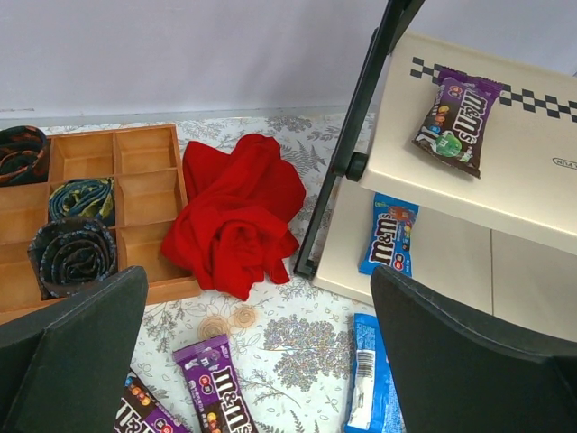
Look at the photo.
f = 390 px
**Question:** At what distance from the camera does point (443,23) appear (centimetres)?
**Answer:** approximately 65.9 cm

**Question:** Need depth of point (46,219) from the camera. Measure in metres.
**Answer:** approximately 0.495 m

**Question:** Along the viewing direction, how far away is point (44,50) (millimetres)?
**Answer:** approximately 537 mm

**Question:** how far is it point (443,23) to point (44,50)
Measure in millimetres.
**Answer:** approximately 626 mm

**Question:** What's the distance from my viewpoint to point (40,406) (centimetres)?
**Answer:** approximately 7.4 cm

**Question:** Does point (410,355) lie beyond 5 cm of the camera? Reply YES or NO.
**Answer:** YES

